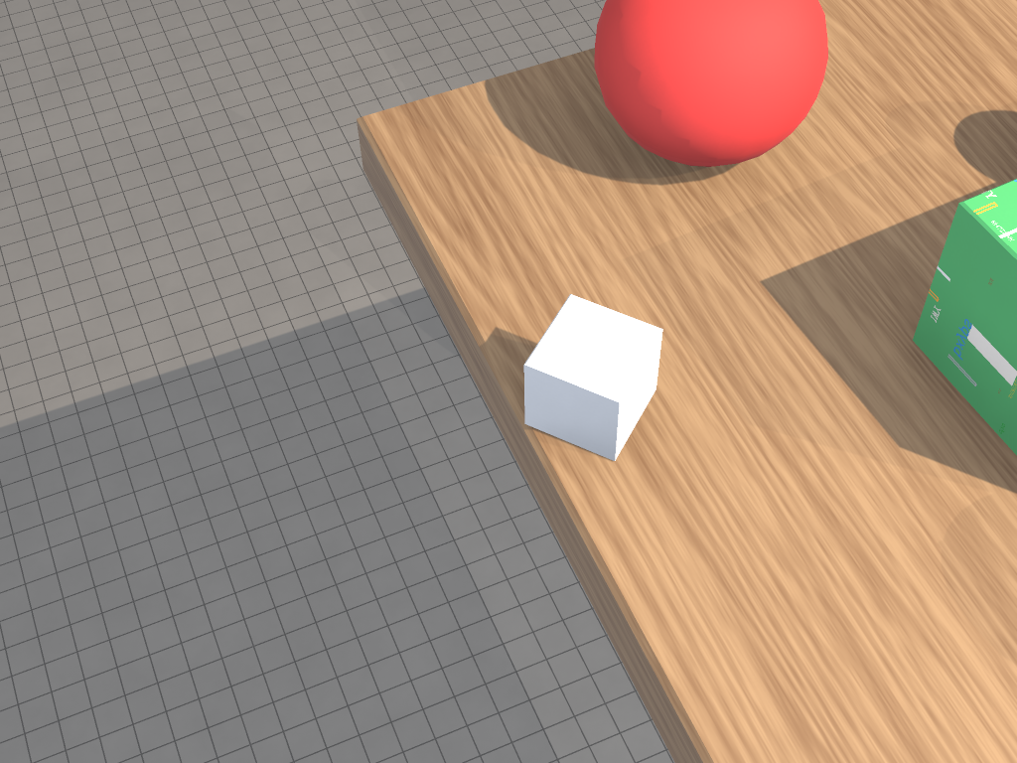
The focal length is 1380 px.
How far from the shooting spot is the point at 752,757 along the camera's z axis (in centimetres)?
35.7

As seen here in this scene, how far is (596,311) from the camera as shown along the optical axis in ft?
1.347

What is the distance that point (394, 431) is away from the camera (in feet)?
5.014

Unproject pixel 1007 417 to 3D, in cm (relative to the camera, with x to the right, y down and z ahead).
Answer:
(14.8, 1.1, 40.9)

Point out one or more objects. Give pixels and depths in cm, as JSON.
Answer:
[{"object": "block", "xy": [592, 377], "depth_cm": 39.6}]

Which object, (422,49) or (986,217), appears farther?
(422,49)

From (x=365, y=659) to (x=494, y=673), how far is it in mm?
127

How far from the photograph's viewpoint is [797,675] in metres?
0.371

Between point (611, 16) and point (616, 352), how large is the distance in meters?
0.125

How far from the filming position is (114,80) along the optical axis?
1.898 m

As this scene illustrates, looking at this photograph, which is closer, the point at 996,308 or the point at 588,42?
the point at 996,308

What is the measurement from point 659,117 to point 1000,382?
13.6 centimetres

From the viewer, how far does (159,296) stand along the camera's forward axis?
5.432 ft

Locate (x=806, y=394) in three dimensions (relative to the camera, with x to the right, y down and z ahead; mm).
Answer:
(93, 4, 428)

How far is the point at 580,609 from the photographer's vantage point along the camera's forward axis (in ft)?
4.560

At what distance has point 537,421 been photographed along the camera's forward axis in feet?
1.372

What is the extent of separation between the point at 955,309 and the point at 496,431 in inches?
44.34

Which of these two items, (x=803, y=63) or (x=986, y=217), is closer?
(x=986, y=217)
